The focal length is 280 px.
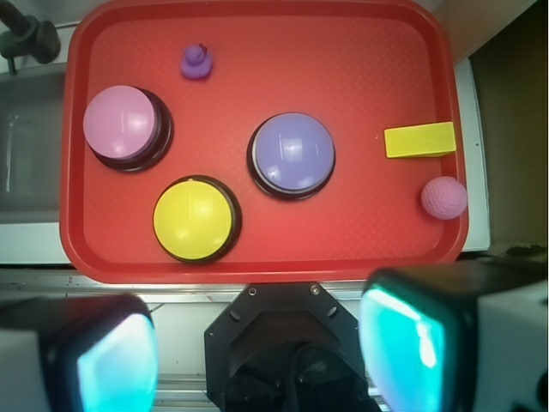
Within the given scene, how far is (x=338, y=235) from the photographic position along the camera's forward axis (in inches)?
11.37

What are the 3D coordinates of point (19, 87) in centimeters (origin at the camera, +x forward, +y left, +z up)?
(29.7, 27.9, 14.1)

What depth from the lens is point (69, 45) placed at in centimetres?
28.5

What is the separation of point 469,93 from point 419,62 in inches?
2.79

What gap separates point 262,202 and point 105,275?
0.566 feet

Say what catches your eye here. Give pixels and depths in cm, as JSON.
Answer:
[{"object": "pink button", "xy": [122, 125], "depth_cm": 25.8}, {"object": "tray", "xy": [257, 262], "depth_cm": 28.5}, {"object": "duck", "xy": [196, 62], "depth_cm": 27.6}, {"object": "yellow button", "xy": [196, 219], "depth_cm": 24.9}, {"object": "purple button", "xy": [292, 154], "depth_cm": 26.0}]

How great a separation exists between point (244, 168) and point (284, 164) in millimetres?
48

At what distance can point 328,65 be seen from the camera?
29.8 cm

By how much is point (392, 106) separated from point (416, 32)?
9.9cm

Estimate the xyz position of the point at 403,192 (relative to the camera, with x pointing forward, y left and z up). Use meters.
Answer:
(0.294, -0.150, 0.018)

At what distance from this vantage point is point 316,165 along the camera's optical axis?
10.33 inches

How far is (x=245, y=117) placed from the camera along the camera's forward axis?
0.960 ft

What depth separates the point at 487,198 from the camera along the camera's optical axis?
30.3cm

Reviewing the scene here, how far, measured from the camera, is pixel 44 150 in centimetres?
29.3

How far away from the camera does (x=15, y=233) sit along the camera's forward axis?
28.8cm
